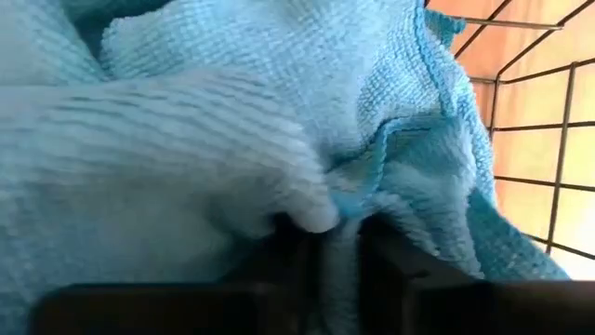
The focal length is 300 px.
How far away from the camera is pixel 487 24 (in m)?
0.147

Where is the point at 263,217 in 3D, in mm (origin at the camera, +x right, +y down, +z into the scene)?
(-10, 13, 77)

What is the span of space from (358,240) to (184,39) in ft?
0.234

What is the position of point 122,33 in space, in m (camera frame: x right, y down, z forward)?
(-0.048, -0.036, 0.080)

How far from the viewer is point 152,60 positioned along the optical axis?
0.080 m

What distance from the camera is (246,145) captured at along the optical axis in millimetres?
70

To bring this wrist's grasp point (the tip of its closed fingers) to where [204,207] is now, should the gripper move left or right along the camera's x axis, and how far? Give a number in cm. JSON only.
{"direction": "left", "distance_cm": 3.5}

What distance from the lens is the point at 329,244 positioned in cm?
8.0

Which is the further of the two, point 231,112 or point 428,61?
point 428,61

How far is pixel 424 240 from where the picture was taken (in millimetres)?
82

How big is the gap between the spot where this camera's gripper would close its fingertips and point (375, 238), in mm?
32

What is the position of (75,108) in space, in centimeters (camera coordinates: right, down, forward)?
(-5.1, -1.3, 6.7)

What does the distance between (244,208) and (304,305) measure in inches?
1.25

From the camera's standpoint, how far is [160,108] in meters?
0.068

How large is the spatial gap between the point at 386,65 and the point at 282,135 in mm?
49

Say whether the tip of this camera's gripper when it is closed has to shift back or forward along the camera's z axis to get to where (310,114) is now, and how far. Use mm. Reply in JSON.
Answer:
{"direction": "back", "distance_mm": 20}

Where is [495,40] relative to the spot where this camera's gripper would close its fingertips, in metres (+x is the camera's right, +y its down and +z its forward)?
(0.090, -0.085, 0.047)

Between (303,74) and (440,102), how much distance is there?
48 millimetres

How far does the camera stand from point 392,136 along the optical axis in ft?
0.320

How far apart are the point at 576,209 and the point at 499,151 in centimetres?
5.3

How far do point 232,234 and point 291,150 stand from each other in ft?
0.093

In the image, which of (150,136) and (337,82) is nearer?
(150,136)

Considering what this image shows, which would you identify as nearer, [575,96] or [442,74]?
[442,74]

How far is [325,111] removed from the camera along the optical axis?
0.091 m

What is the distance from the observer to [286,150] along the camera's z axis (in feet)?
0.236

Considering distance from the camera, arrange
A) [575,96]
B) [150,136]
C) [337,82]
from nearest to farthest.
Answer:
[150,136]
[337,82]
[575,96]

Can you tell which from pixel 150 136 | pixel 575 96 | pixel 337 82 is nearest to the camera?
pixel 150 136
